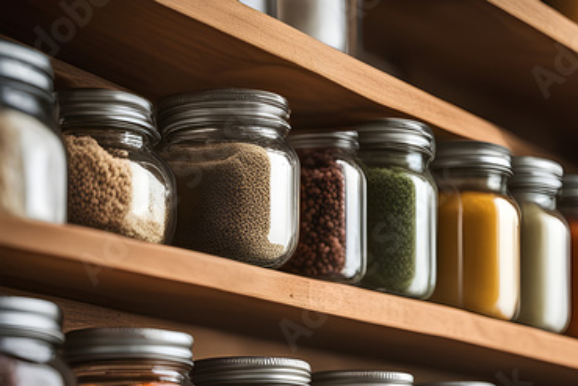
I'm curious how long the silver jar lid at x=129, y=344 is. I need it in centimetres. Digits only. -> 7.1
The silver jar lid at x=129, y=344 is how far from the camera (centimetres)? Digits only. -> 118.0
